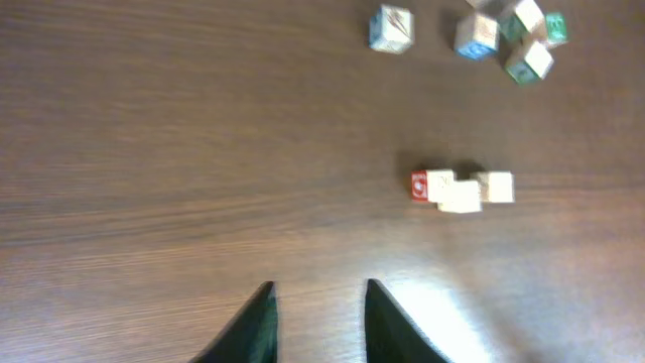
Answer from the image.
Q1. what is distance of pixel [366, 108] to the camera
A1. 13.1 in.

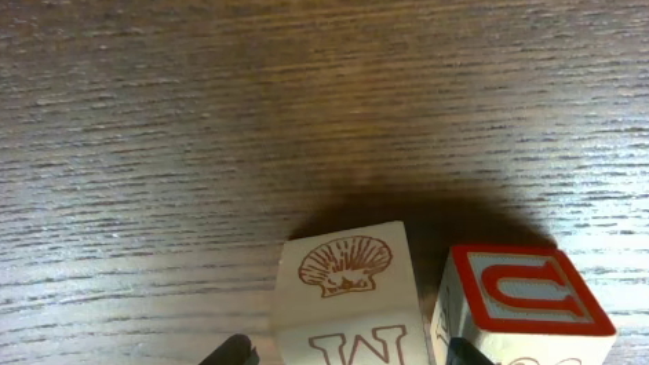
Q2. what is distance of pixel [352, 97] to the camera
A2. 3.8 in.

